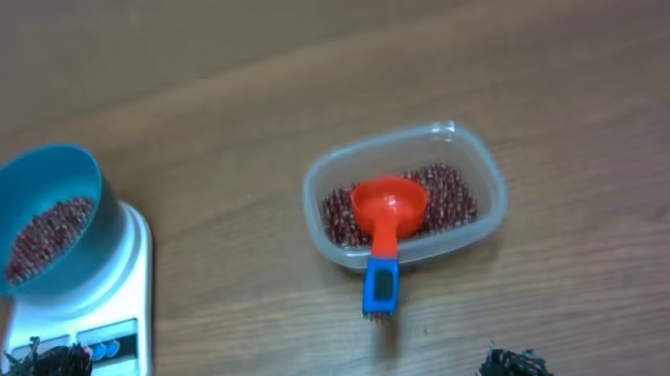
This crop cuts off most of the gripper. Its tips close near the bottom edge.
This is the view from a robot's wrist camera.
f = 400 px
[request] The white scale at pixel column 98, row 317 sideways from the fingers: how far?
[A] 18.9cm to the right [B] 18.9cm to the left
[reply] [B]
[request] The blue bowl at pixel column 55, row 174 sideways from the fingers: how far?
[A] 26.1cm to the left [B] 26.1cm to the right
[reply] [A]
[request] The red scoop sideways from the fingers: how far?
[A] 8.9cm to the left [B] 8.9cm to the right
[reply] [B]
